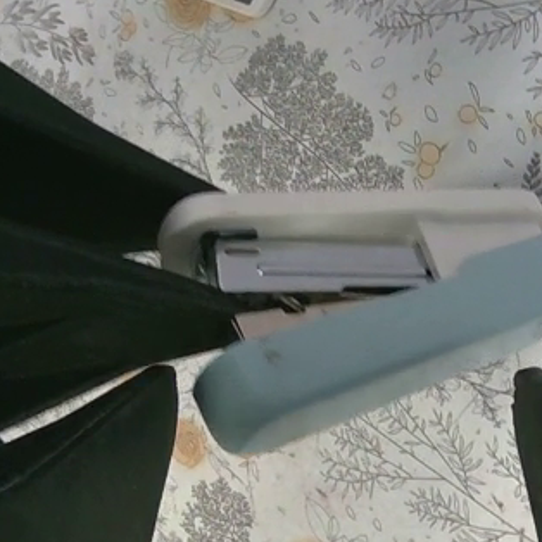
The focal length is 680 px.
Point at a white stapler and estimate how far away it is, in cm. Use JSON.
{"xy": [389, 290], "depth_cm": 16.2}
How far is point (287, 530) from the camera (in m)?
0.356
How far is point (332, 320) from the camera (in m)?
0.142
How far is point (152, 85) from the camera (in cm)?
39.6
